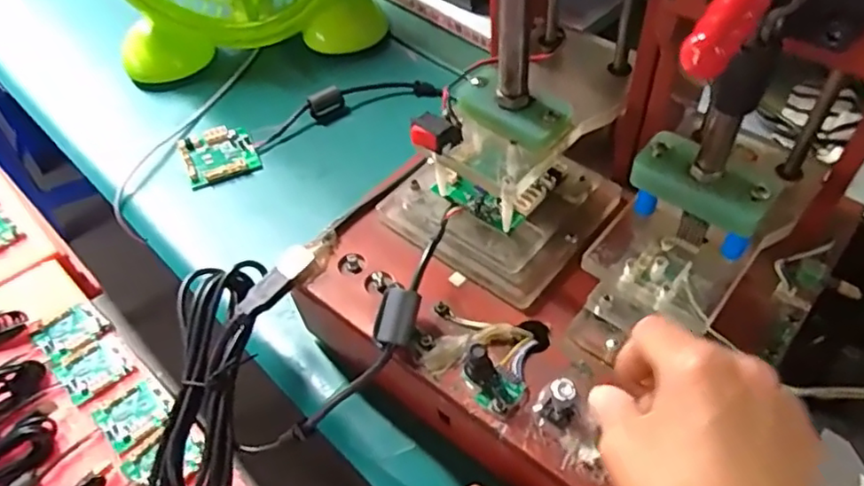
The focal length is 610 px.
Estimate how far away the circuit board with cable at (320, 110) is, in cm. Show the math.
Endpoints: (183, 165), (431, 82)
Actual size ≈ 23.3 cm
Size in the image = sqrt((431 - 183)^2 + (165 - 82)^2) = 262 px
Depth = focal length * actual size / size in the image = 610 * 23.3 / 262 = 54.2 cm
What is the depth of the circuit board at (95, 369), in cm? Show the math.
Endpoints: (65, 391), (126, 349)
Actual size ≈ 7.3 cm
Size in the image = sqrt((126 - 65)^2 + (391 - 349)^2) = 74 px
Depth = focal length * actual size / size in the image = 610 * 7.3 / 74 = 60.2 cm
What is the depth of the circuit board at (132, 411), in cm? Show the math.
Endpoints: (103, 436), (171, 395)
Actual size ≈ 7.4 cm
Size in the image = sqrt((171 - 103)^2 + (436 - 395)^2) = 79 px
Depth = focal length * actual size / size in the image = 610 * 7.4 / 79 = 57.1 cm
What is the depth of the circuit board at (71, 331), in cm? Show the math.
Endpoints: (41, 355), (100, 313)
Actual size ≈ 7.5 cm
Size in the image = sqrt((100 - 41)^2 + (355 - 313)^2) = 72 px
Depth = focal length * actual size / size in the image = 610 * 7.5 / 72 = 63.5 cm
